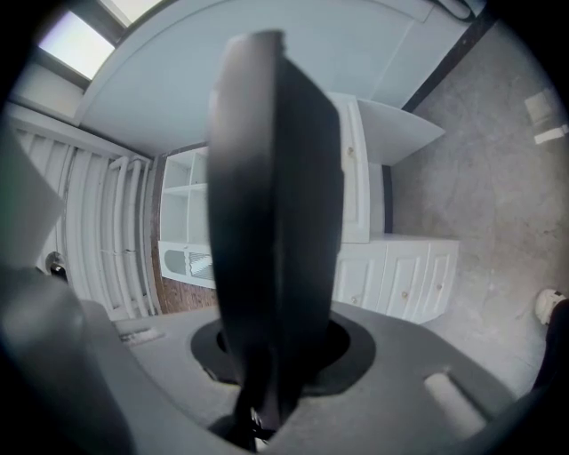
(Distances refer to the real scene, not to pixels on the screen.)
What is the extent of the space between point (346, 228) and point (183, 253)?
1.04 metres

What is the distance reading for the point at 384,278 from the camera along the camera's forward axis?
0.40m

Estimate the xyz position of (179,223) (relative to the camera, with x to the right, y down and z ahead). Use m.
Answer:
(-0.935, -0.041, 0.993)

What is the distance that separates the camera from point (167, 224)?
2.953 ft

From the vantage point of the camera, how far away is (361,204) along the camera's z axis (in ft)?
1.27

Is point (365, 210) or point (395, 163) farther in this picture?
point (395, 163)

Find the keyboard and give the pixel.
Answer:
(276, 177)

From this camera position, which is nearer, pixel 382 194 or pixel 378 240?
pixel 378 240

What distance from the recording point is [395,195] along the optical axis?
91.4cm

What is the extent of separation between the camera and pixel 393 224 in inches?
37.12

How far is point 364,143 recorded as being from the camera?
376 millimetres

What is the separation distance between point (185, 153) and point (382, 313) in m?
1.55

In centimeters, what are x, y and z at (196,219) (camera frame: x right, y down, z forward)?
(-68.4, -7.0, 91.9)

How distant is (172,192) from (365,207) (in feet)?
4.26

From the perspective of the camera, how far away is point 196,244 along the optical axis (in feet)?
2.66

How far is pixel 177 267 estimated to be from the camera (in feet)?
2.76

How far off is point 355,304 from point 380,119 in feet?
2.74

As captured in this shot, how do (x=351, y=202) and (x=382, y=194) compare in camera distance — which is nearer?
(x=351, y=202)
